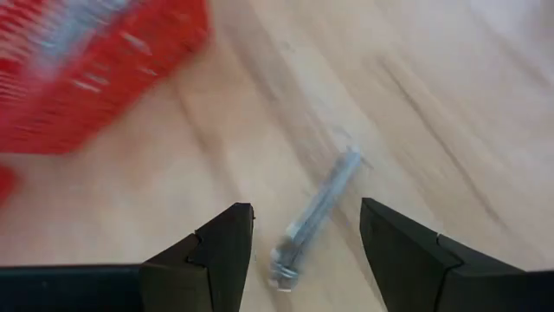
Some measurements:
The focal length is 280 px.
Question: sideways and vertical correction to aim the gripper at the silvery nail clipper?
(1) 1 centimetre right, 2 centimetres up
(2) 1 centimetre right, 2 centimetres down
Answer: 2

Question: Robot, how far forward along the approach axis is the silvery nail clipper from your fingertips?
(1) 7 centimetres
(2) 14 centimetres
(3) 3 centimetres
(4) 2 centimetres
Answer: 3

